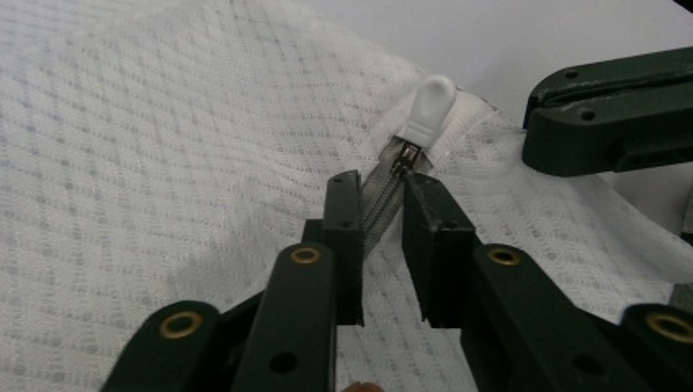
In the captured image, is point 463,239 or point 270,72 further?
point 270,72

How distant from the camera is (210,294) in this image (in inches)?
4.12

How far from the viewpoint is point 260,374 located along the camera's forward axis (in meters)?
0.044

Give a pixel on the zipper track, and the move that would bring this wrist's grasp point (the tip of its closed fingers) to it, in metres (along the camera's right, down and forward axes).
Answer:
(381, 196), offset (0.001, -0.002, -0.004)

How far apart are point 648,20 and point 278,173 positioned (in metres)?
0.281

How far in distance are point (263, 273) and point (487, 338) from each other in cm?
6.7

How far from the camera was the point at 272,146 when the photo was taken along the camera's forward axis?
0.439 ft

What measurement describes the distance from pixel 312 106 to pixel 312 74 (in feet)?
0.050

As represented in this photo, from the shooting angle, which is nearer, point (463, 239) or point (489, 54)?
point (463, 239)

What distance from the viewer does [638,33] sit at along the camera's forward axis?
0.232 m

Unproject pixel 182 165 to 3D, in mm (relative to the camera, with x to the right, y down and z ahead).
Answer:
(-56, -10, 119)

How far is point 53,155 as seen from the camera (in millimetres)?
110

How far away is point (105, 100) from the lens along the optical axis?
0.123 metres

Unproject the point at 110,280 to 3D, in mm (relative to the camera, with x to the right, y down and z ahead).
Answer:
(-67, 24, 100)

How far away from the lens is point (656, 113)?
0.090m

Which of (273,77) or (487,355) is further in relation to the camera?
(273,77)

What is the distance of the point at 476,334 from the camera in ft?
0.222
